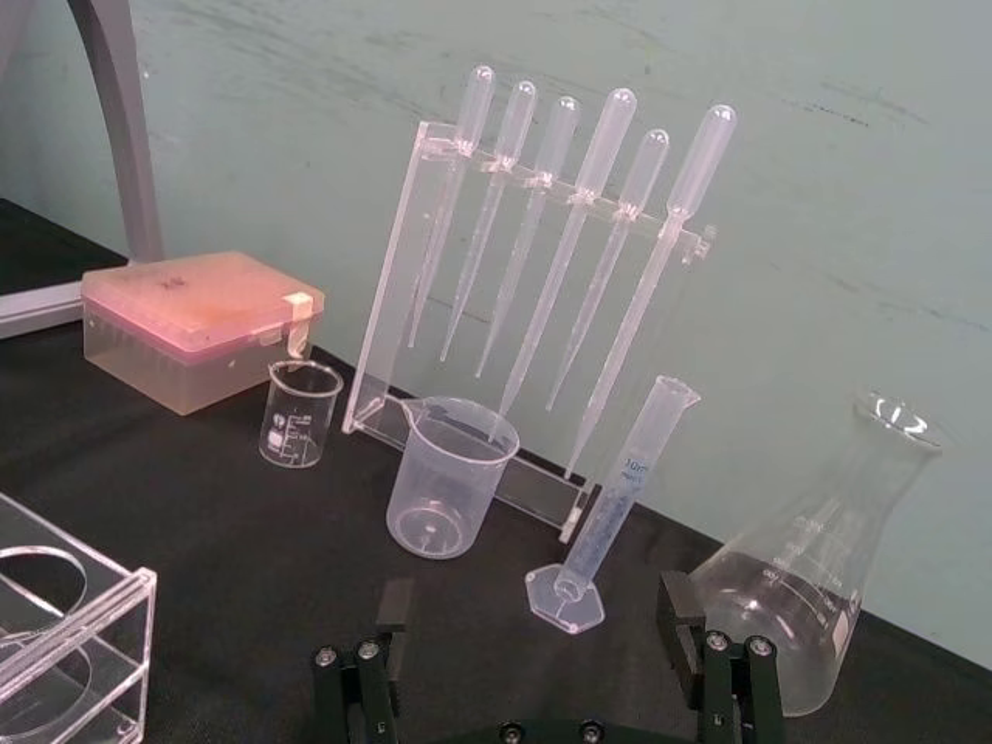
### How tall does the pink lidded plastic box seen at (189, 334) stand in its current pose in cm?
It stands 5.7 cm high.

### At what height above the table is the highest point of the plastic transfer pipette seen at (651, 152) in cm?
Its top is 21.9 cm up.

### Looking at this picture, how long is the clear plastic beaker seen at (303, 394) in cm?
Around 5.9 cm, longest side.

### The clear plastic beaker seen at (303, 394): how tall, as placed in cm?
It's 4.9 cm tall.

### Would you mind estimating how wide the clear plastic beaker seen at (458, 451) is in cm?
The clear plastic beaker seen at (458, 451): about 4.9 cm.

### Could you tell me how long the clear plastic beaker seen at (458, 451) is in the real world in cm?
It's 8.2 cm long.

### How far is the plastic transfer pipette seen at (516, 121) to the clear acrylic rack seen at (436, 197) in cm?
Around 6.0 cm, point to point.

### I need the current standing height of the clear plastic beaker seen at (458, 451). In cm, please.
It stands 6.7 cm high.

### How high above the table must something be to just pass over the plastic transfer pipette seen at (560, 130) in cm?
It reaches 21.8 cm.

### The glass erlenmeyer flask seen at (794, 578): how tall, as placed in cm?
It's 15.6 cm tall.

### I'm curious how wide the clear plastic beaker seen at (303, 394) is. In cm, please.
3.3 cm or so.

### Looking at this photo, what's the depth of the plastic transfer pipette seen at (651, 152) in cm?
28.9 cm or so.

